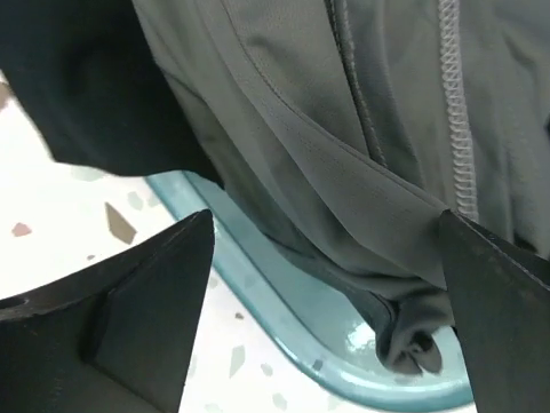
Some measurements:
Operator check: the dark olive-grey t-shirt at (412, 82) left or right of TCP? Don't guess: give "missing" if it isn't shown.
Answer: right
